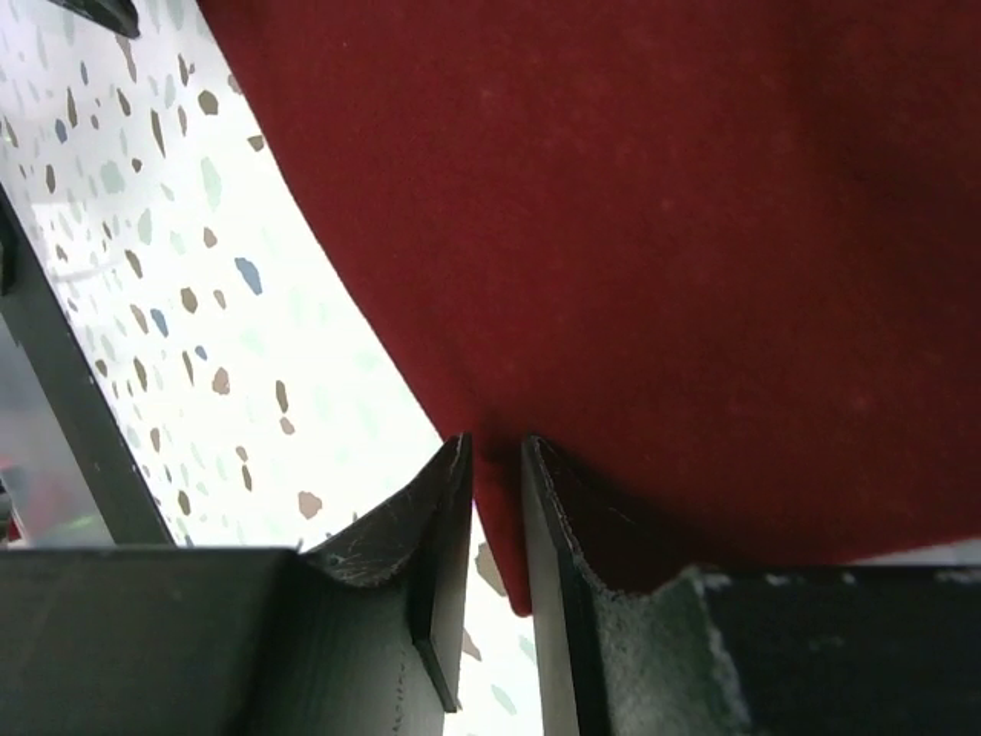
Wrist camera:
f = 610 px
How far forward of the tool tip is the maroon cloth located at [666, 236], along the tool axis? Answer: ~0.7 cm.
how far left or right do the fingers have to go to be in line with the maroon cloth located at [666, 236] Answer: Right: 3.1 cm.
